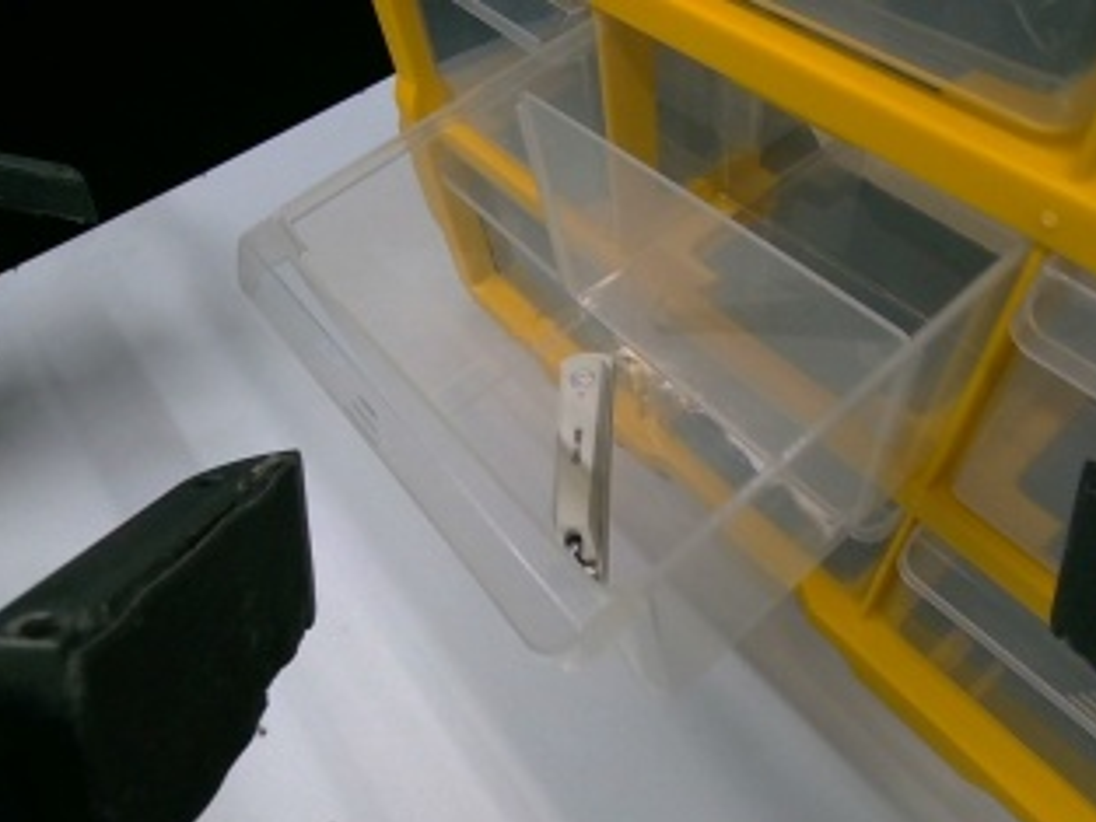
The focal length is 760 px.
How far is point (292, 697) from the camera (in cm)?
30.3
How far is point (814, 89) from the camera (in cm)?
14.3
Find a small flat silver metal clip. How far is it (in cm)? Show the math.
Position in the image: (583, 463)
Endpoints: (554, 466), (610, 468)
Span in pixels = sqrt((610 - 554)^2 + (468 - 466)^2) = 56 px
Actual span ≈ 1.5 cm
Distance from the camera = focal length * actual span / span in pixels = 760 * 1.5 / 56 = 20.4 cm
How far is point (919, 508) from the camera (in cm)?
20.1
